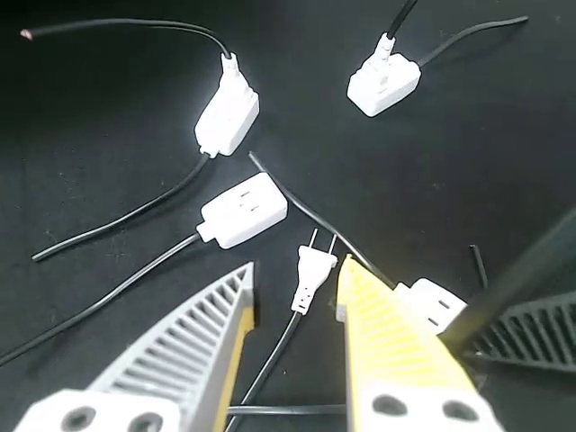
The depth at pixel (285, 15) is 35.9 cm.
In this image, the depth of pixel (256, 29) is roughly 35.2 cm.
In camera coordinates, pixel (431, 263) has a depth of 25.8 cm.
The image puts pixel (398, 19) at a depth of 26.8 cm.
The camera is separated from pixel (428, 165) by 29.1 cm.
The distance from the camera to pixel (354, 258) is 25.9 cm.
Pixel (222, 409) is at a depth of 9.2 cm.
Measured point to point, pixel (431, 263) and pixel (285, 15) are 24.4 cm apart.
